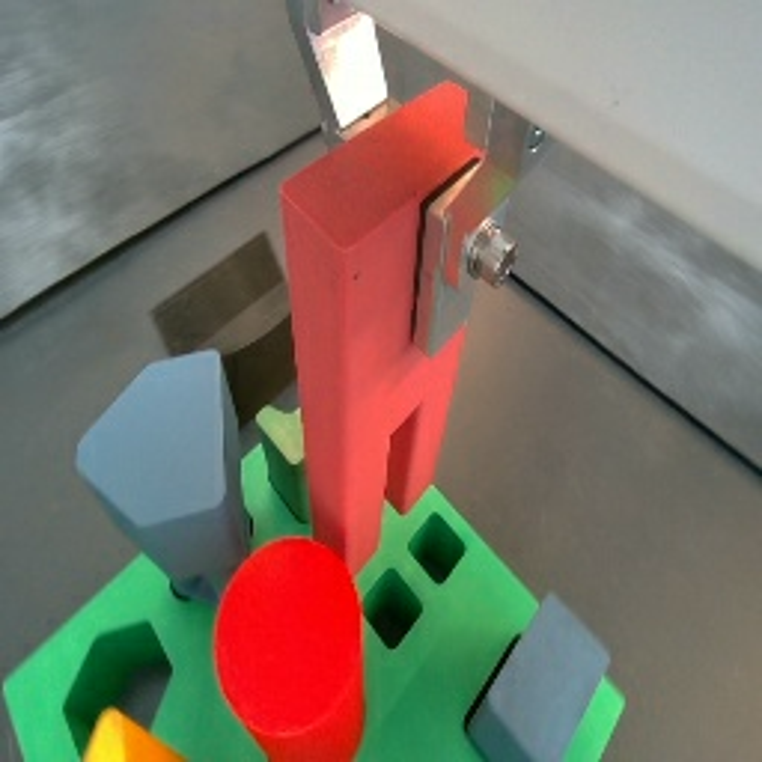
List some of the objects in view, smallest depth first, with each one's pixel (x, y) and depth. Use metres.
red cylinder: [290, 626]; 0.156 m
gray hexagonal block: [162, 459]; 0.188 m
gray hexagonal block: [534, 706]; 0.191 m
green board with holes: [442, 608]; 0.260 m

